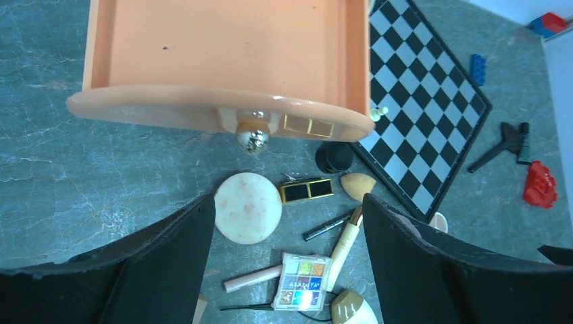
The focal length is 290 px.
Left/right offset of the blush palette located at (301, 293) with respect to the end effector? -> 1.6 cm right
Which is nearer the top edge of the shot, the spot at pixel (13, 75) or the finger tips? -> the spot at pixel (13, 75)
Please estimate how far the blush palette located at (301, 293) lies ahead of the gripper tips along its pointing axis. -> 2.8 cm
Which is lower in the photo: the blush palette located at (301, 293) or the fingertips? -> the blush palette located at (301, 293)
